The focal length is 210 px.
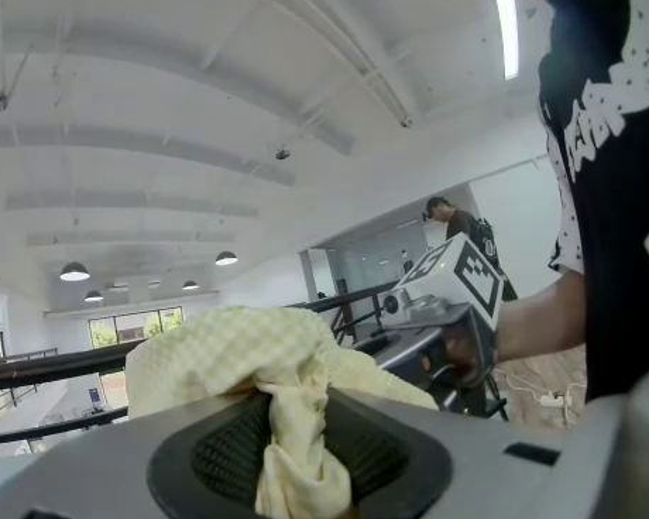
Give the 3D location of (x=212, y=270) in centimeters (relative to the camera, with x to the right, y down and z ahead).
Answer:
(-349.3, 28.1, 605.3)

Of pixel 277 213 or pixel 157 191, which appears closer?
pixel 157 191

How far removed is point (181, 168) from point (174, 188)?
64.9 cm

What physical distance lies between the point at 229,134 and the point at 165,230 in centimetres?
328.2

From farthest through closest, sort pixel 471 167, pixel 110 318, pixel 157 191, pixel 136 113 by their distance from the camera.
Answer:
pixel 110 318 > pixel 157 191 > pixel 471 167 > pixel 136 113

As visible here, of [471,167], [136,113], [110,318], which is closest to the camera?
[136,113]

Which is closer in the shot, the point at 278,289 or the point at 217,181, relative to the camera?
the point at 217,181

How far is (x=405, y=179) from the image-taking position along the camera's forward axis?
349.8 centimetres

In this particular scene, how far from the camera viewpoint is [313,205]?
4.672 meters

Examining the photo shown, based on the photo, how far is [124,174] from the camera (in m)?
2.645

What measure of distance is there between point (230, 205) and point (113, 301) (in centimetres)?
432.3

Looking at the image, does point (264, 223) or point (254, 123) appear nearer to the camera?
point (254, 123)

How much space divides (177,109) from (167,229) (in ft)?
11.136

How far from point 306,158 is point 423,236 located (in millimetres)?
3188

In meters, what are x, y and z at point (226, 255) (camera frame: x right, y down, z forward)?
(-2.224, -0.113, 4.520)

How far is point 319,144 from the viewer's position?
3788 mm

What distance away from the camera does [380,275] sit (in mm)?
5630

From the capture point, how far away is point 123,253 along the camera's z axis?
13.671 feet

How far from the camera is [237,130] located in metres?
2.951

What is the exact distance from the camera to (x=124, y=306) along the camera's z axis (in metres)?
4.266

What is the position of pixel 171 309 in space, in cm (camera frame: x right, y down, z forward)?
(-435.3, 136.8, 499.6)

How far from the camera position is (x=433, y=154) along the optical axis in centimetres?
316.8

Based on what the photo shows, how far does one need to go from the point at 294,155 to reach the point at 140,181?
9.762ft
